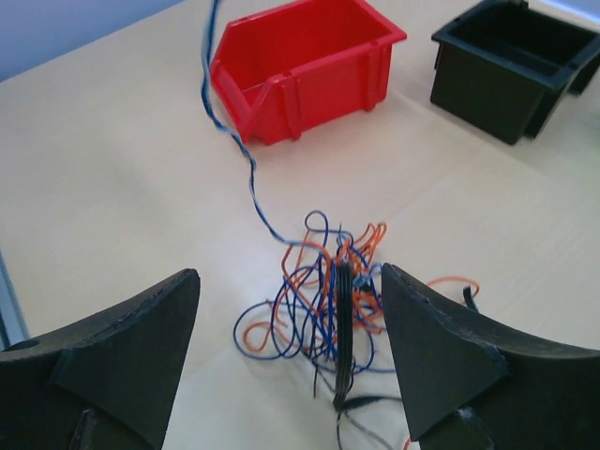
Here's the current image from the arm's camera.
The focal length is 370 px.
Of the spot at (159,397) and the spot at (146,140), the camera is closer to the spot at (159,397).
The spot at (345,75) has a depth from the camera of 0.35 m.
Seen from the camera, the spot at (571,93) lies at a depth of 0.39 m.
